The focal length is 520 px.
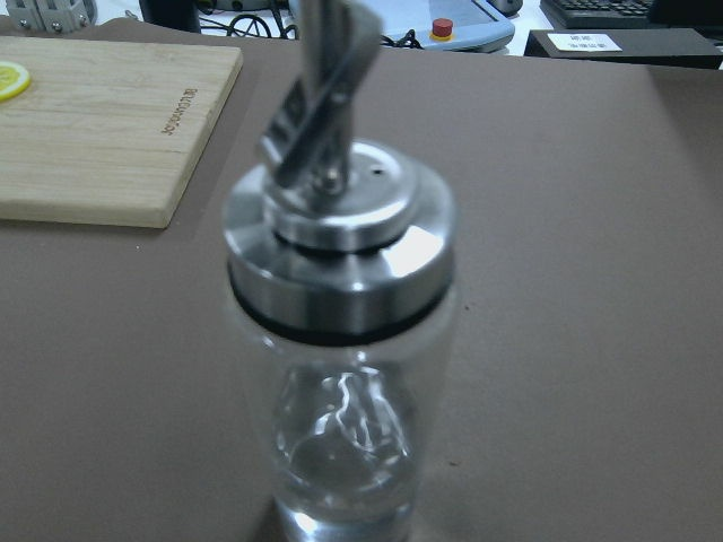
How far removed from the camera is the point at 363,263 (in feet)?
0.482

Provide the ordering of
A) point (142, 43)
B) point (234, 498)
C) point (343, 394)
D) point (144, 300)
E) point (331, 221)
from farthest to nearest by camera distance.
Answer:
point (142, 43), point (144, 300), point (234, 498), point (343, 394), point (331, 221)

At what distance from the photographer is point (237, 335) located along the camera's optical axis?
0.288 metres

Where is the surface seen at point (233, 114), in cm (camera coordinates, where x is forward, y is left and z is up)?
(44.4, 11.0, 13.2)

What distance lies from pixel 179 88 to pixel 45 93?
0.351 ft

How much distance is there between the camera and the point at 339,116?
0.439ft

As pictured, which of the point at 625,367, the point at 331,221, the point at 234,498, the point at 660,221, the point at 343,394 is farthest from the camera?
the point at 660,221

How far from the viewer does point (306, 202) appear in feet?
0.473

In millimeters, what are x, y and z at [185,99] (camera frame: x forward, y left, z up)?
(426, 144, 138)

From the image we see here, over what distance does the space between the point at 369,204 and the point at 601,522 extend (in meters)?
0.182

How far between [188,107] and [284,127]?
0.313 m

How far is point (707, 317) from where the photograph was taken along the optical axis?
0.308 m

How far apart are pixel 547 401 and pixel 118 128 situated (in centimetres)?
35.3

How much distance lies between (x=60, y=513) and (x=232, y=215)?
0.542 ft

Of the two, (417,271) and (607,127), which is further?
(607,127)

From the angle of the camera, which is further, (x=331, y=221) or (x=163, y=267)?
(x=163, y=267)

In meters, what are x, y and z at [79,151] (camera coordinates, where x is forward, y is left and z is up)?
(0.373, 0.203, 0.084)

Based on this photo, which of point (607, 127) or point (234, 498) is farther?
point (607, 127)

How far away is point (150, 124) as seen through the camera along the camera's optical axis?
1.311 feet

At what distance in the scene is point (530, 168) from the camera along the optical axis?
1.324ft

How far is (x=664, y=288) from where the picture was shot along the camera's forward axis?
0.323 m

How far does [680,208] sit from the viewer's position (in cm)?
37.7

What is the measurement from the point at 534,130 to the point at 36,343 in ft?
1.287
